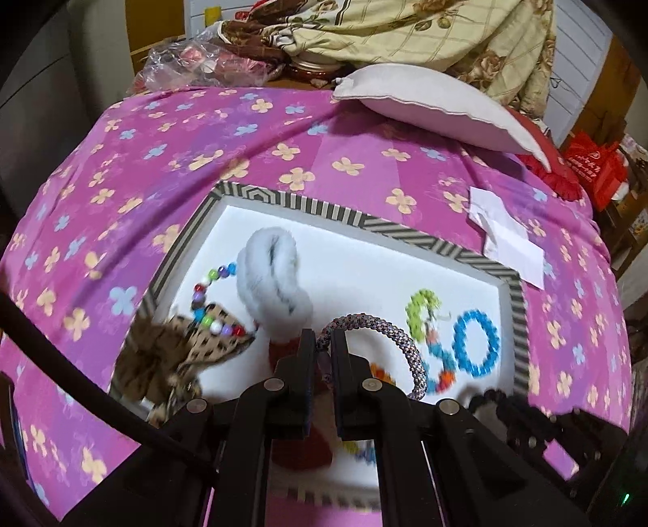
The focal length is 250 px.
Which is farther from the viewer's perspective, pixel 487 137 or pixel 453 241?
pixel 487 137

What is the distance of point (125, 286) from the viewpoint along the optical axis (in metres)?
0.19

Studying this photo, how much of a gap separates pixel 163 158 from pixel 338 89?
0.27 m

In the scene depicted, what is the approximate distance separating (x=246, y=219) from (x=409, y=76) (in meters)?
0.33

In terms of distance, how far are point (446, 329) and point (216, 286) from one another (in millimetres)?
212

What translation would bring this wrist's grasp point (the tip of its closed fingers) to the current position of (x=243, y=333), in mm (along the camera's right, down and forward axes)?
(-62, 12, 50)

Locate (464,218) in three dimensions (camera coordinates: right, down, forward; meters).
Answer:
(0.187, -0.072, 0.290)

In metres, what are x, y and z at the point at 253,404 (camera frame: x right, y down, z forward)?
(-0.022, 0.042, 0.068)

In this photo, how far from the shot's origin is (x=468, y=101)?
0.911 ft

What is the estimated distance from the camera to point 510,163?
393 mm

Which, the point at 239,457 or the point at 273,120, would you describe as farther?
the point at 273,120

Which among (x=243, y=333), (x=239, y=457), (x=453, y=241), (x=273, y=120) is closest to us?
(x=239, y=457)

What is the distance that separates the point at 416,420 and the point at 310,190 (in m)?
0.26

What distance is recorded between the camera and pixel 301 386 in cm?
7.9

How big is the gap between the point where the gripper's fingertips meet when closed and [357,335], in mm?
75

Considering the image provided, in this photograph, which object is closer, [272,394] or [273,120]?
[272,394]

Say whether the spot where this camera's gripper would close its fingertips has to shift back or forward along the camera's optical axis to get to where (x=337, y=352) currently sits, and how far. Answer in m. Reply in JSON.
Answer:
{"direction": "back", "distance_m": 0.030}

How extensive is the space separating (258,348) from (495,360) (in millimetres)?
224

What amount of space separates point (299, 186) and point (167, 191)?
155 mm

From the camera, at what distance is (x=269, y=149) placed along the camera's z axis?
309 millimetres

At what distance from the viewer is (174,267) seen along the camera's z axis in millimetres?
188

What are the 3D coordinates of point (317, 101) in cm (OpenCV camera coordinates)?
(-1.3, -32.2, 39.1)

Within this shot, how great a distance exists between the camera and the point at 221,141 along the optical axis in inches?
12.37

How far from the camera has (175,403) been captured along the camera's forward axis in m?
0.13

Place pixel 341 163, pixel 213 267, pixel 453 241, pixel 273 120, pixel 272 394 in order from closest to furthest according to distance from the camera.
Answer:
pixel 272 394
pixel 213 267
pixel 453 241
pixel 341 163
pixel 273 120

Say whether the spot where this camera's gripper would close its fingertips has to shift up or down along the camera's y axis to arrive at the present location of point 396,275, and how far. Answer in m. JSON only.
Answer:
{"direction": "up", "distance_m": 0.032}

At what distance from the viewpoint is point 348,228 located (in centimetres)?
23.3
